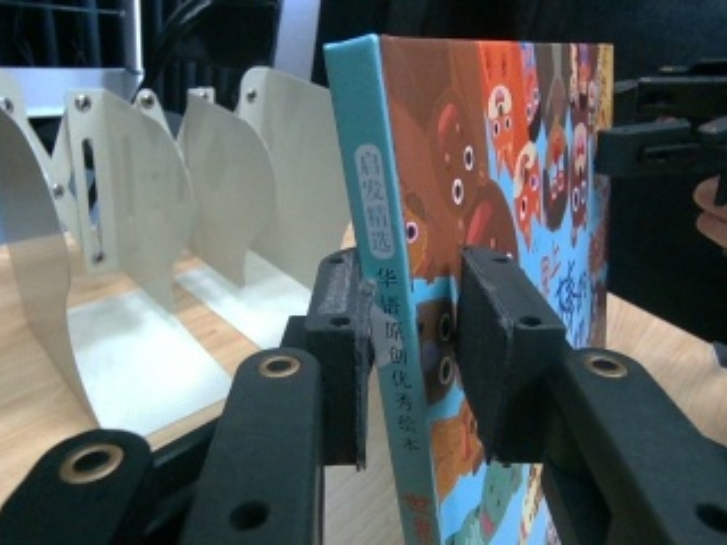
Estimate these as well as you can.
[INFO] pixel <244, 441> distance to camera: 5.5 centimeters
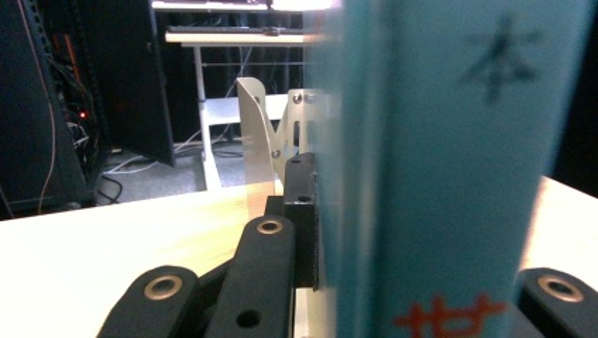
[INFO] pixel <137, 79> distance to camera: 143.5 centimeters
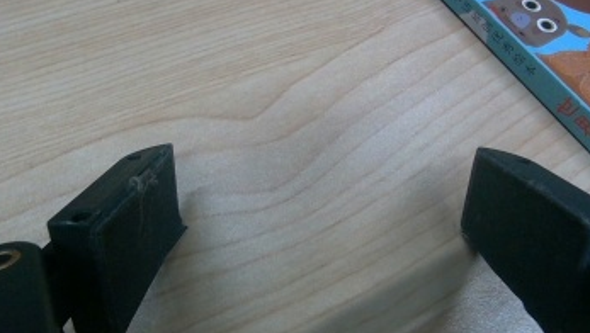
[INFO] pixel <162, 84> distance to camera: 12.1 centimeters
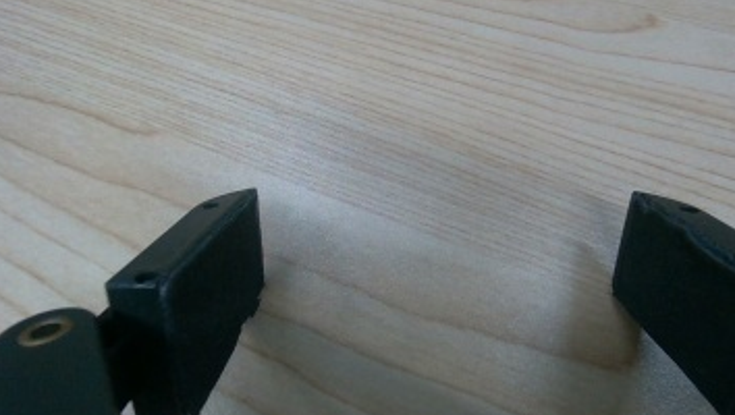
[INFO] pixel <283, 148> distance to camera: 12.0 centimeters
